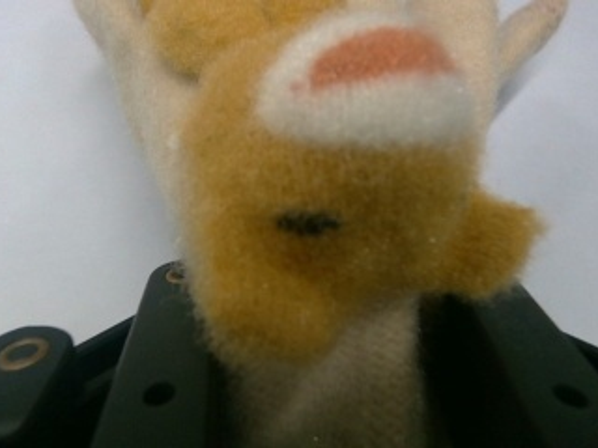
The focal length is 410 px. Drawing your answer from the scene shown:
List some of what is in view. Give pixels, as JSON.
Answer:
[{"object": "soft toy", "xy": [337, 187]}]

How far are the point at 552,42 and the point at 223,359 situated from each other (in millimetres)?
155

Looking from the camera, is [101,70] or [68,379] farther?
[101,70]

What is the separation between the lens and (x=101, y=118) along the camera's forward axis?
0.13 m

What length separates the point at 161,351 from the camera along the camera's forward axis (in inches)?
2.41

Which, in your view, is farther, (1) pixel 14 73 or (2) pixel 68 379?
(1) pixel 14 73

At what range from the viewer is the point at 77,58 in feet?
0.45

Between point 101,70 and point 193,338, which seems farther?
point 101,70

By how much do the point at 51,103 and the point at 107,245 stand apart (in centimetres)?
5.4

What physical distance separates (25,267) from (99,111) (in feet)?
0.18

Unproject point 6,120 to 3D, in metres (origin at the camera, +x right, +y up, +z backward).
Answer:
(-0.097, 0.034, -0.130)

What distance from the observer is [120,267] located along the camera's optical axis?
0.12m

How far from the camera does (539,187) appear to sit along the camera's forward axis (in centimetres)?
13.2

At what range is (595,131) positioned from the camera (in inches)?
5.40

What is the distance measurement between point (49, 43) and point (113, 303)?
0.10 meters

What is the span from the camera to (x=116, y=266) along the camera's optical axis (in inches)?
4.76

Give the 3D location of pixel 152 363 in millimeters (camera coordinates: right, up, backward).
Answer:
(-22, -21, -59)

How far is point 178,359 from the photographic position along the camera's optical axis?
6.0cm
